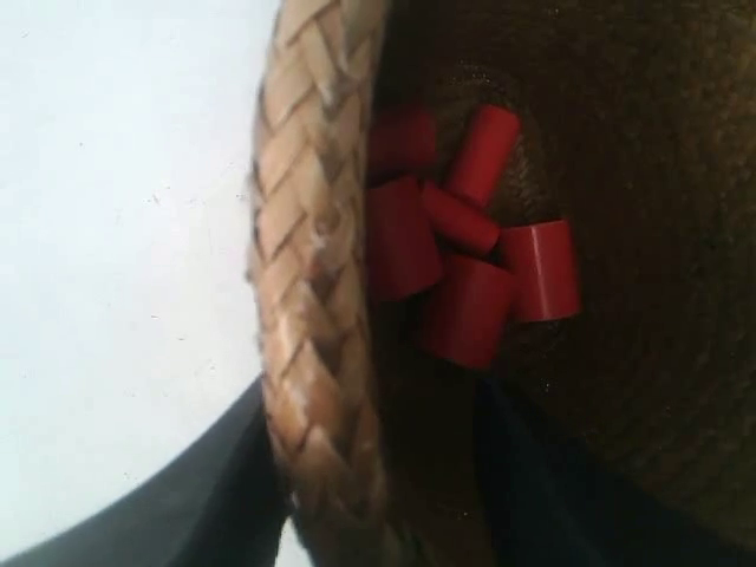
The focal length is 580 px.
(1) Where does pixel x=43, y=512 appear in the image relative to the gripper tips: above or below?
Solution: Pixel x=43, y=512 appears below the gripper tips in the image.
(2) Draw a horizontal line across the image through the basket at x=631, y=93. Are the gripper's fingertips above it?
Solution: No.
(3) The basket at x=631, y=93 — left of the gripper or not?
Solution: No.
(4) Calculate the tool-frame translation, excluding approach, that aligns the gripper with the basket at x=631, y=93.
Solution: Move 4.6 in to the right and 1.9 in up.
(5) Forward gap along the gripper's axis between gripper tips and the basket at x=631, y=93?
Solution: 7.2 in more.
